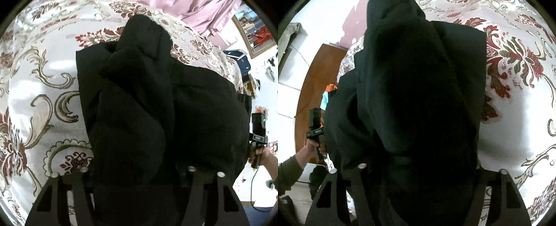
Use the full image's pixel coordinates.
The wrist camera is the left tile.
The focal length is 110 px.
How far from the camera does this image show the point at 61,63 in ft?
0.343

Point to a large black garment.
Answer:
(139, 97)

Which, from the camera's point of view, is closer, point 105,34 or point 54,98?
point 54,98

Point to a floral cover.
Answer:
[38, 73]

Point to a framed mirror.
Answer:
(255, 33)

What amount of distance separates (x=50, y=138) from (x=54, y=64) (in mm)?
102

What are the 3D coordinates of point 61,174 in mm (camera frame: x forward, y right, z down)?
(83, -82, 58)

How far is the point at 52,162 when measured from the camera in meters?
0.083

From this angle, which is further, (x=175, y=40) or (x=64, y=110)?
(x=175, y=40)

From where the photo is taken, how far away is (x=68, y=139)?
0.097 m

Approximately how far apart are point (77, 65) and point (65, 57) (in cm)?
3.1

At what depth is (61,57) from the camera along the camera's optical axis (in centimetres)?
10.5

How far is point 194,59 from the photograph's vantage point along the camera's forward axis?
344mm

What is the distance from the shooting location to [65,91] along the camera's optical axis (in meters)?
0.105

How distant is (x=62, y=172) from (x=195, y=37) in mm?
871

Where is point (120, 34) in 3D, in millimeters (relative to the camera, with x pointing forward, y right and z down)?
(160, -34, -173)

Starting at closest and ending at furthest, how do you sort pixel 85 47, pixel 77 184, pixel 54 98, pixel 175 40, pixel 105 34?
pixel 77 184, pixel 54 98, pixel 85 47, pixel 105 34, pixel 175 40

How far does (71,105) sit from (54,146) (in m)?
0.051

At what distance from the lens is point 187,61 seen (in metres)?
0.324

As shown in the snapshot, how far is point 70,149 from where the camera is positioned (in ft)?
0.316
